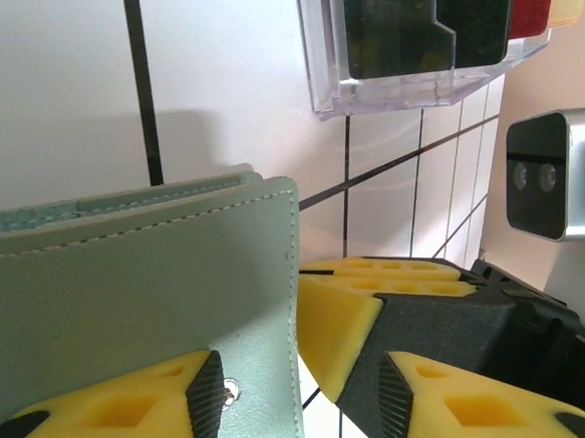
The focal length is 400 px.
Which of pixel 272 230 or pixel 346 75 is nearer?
pixel 272 230

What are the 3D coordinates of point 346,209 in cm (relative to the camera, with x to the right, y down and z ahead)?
(2.6, -0.4, 18.8)

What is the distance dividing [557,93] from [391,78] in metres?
0.45

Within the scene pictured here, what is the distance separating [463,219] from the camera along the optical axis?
0.41 m

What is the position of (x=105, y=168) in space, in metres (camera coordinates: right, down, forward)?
(-0.041, -0.011, 0.087)

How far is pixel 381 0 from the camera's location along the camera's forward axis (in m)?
0.13

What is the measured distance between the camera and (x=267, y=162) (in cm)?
13.3

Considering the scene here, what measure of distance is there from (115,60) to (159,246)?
0.04 metres

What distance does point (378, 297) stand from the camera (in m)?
0.11

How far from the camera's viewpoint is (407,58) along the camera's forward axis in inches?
5.69

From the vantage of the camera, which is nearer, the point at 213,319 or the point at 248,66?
the point at 213,319

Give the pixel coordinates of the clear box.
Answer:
[427,87]

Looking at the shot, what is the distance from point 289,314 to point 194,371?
3.5 cm

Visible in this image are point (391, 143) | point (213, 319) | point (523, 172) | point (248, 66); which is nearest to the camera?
point (213, 319)

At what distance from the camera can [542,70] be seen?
48.5 cm

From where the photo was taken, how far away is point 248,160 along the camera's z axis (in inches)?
4.92

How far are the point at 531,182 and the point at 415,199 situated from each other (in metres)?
0.13

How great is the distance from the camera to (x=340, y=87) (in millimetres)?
155
